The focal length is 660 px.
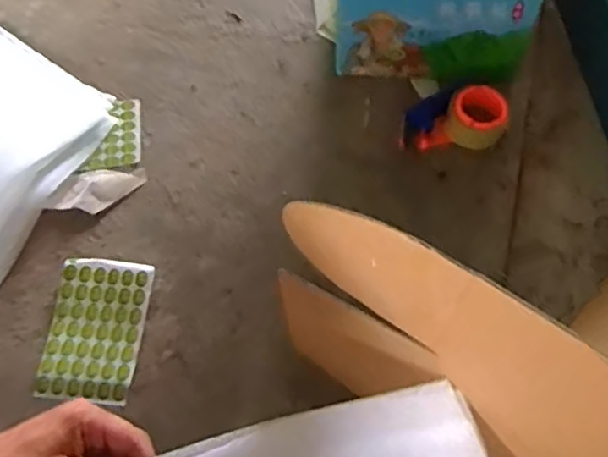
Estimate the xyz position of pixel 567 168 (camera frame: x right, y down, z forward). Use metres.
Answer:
(0.373, -0.084, 0.931)

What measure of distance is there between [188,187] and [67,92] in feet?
0.826

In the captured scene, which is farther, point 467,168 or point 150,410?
point 467,168

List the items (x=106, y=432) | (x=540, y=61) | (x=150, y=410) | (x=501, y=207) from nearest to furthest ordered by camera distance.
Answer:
1. (x=106, y=432)
2. (x=150, y=410)
3. (x=501, y=207)
4. (x=540, y=61)

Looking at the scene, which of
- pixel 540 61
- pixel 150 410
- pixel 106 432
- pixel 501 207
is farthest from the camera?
pixel 540 61

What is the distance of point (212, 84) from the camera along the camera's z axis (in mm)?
1027

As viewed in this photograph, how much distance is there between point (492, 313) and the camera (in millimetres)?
304

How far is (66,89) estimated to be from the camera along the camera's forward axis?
1006mm

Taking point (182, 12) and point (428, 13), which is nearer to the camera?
point (428, 13)

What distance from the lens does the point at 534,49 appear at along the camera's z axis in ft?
3.331

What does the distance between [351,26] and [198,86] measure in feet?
0.840

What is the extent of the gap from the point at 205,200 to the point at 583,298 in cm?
52.2

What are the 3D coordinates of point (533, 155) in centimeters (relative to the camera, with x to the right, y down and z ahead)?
(32.8, -10.5, 94.3)

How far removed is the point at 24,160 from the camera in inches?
36.37

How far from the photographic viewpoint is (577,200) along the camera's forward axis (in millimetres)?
907

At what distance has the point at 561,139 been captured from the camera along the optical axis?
951 mm

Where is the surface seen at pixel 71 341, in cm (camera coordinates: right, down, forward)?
(-29.8, 14.4, 84.5)

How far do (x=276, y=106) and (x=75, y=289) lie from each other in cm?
39.0

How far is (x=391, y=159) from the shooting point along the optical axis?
0.950 m

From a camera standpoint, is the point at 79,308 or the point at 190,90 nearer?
the point at 79,308

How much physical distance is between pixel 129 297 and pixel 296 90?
0.396 meters

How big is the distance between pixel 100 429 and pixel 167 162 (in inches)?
21.08

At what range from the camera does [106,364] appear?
0.829 m
